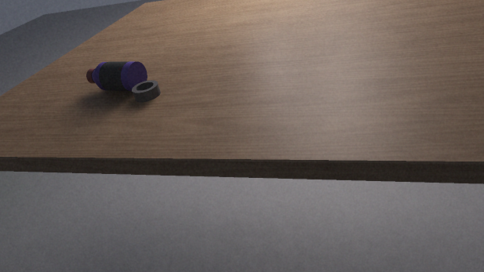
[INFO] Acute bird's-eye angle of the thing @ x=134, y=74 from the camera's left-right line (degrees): 22 degrees
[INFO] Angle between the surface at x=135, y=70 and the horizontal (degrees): 90 degrees
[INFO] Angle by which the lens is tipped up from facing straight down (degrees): 56 degrees
